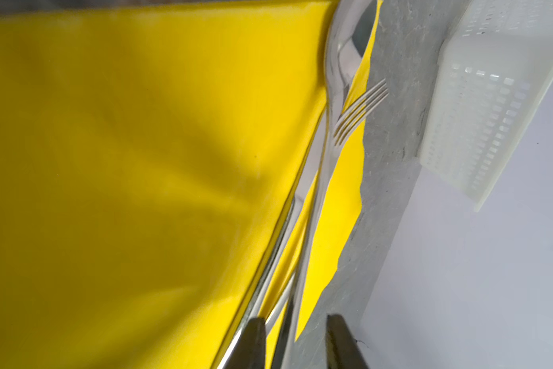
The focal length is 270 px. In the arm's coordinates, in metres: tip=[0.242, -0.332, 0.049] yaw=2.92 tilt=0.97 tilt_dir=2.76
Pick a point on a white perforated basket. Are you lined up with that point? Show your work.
White perforated basket: at (506, 48)
Where the gripper would land if lowered vertically: (226, 289)
Error right in the picture ≈ 0.323 m
Error up in the picture ≈ 0.047 m
Picture right, in the arm's axes = (cos(yaw), sin(yaw)) = (cos(2.92), sin(2.92)) = (-0.976, 0.220)
Picture up, in the arm's axes = (-sin(yaw), cos(yaw)) = (-0.220, -0.976)
Move = error right × picture right + error up × picture up = 0.323 × (-0.976, 0.220) + 0.047 × (-0.220, -0.976) = (-0.326, 0.025) m
Goal = tip + move = (0.242, -0.332) + (-0.326, 0.025) = (-0.084, -0.307) m
Length of the move = √((-0.326)² + 0.025²) = 0.327 m
Lined up (within 0.02 m)? 0.327 ≥ 0.02, so no
